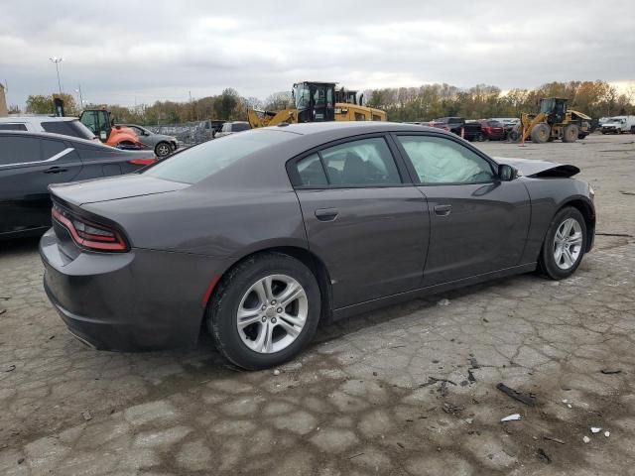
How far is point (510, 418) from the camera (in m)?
2.65
